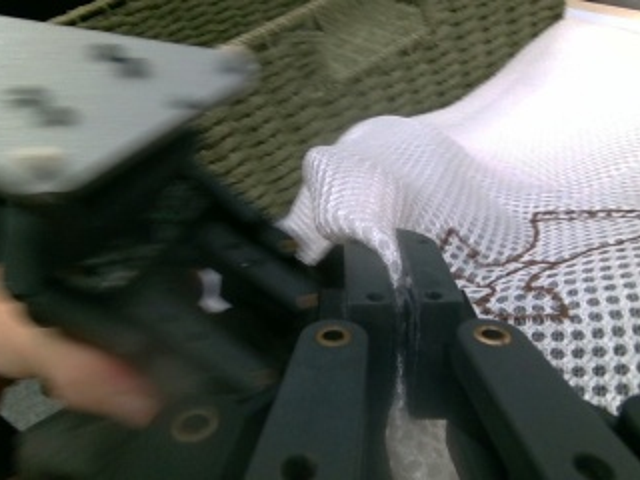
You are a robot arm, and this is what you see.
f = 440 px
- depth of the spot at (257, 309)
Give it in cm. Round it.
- I'd estimate 15 cm.
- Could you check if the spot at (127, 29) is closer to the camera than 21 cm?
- No.
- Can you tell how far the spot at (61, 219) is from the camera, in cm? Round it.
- About 12 cm from the camera.
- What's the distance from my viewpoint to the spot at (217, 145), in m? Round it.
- Roughly 0.27 m.
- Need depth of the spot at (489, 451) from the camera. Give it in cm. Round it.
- 6 cm from the camera.
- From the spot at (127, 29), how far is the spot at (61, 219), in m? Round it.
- The distance is about 0.39 m.
